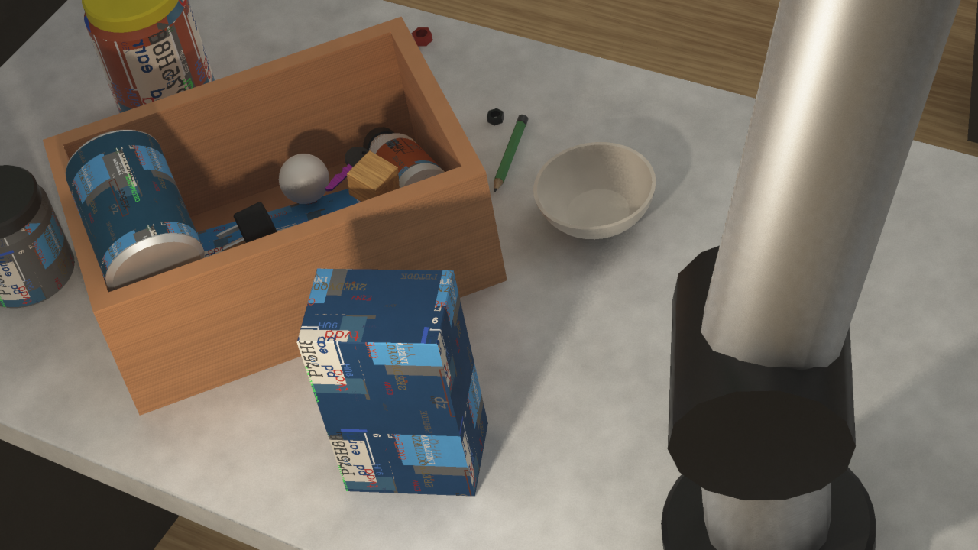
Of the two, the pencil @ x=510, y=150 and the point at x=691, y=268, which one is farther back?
pencil @ x=510, y=150
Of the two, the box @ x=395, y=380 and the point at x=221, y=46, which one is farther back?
point at x=221, y=46
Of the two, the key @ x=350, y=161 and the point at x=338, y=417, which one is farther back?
key @ x=350, y=161
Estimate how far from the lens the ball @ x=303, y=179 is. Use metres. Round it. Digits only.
1.4
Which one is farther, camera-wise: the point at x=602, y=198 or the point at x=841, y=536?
point at x=602, y=198
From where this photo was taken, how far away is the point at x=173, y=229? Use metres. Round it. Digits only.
1.3
